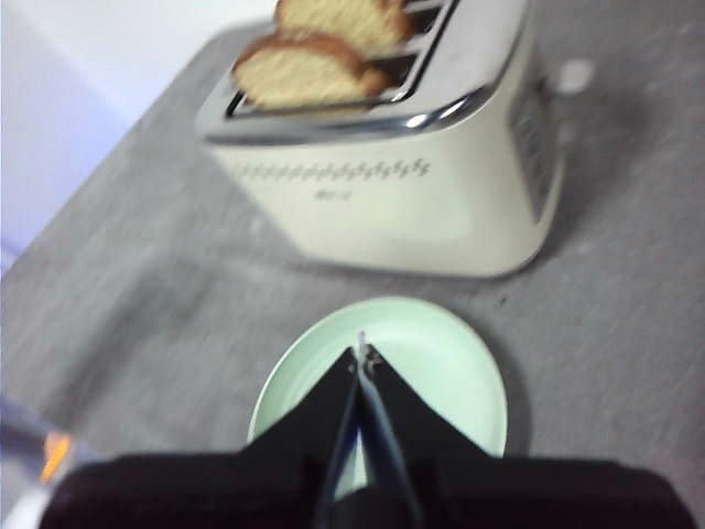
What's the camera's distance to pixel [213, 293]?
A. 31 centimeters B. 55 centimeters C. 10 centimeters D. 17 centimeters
B
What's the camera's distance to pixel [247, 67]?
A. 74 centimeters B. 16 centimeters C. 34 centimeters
C
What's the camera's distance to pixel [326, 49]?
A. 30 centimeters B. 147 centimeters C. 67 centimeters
A
